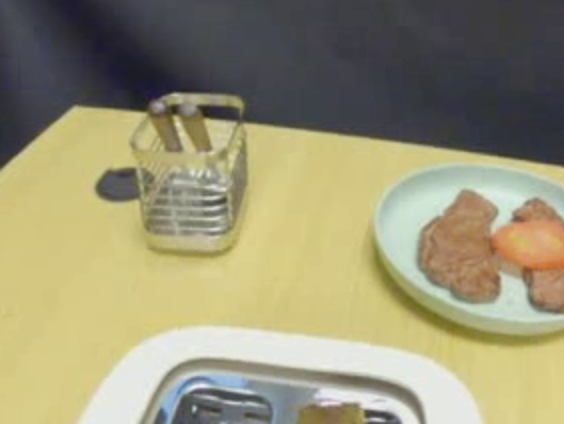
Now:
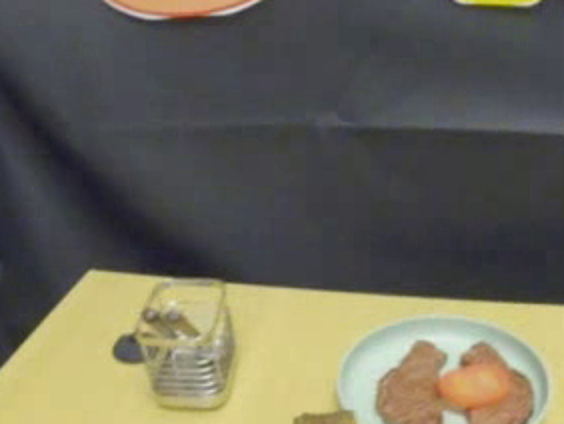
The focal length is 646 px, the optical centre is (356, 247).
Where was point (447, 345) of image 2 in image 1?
[497, 197]
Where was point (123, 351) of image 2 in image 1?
[108, 187]
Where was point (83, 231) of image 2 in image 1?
[70, 66]
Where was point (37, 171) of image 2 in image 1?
[25, 6]
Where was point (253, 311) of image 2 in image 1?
[270, 142]
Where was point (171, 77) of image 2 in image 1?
out of view
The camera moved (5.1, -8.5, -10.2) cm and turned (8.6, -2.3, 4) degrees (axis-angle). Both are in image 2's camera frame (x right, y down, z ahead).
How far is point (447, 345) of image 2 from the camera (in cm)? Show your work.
Same point in image 1: (497, 197)
Lens distortion: too large to triangulate
Depth ≈ 64.8 cm
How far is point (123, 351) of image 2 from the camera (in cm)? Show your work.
Same point in image 1: (108, 187)
Lens distortion: too large to triangulate
Depth ≈ 65.8 cm
